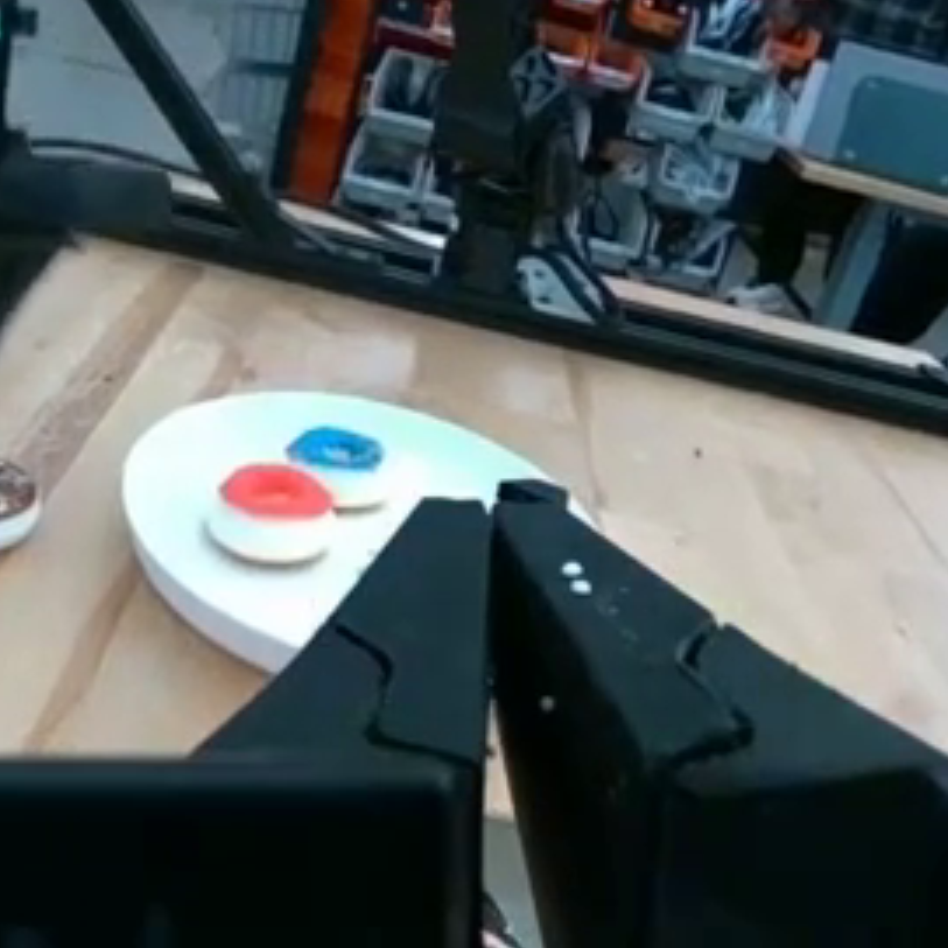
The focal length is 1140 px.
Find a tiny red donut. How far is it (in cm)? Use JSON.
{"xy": [271, 494], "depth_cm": 42.9}
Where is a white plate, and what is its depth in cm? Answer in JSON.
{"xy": [253, 606], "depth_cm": 38.3}
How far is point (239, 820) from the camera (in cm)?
3.4
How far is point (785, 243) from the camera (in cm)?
221.3
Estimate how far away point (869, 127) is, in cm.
200.5
